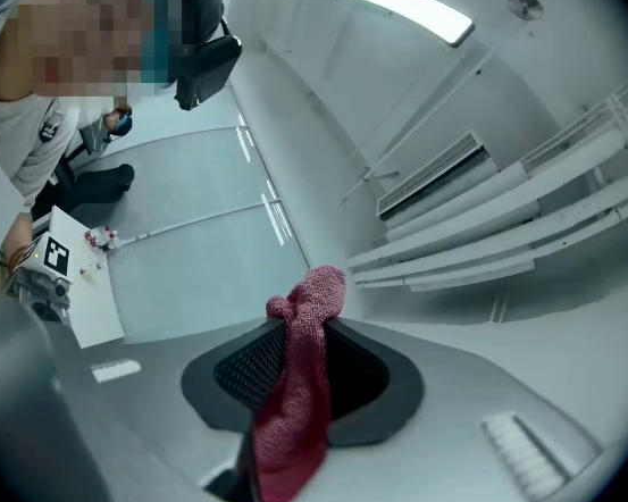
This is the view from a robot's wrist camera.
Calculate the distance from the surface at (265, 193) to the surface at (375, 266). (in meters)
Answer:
1.22m
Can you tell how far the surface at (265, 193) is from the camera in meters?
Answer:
1.55m
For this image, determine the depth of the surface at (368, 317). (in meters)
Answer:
1.55m
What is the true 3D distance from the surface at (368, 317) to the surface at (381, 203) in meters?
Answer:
1.03m
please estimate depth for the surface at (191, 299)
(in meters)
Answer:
1.10m
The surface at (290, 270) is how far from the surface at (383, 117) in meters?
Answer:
1.75m
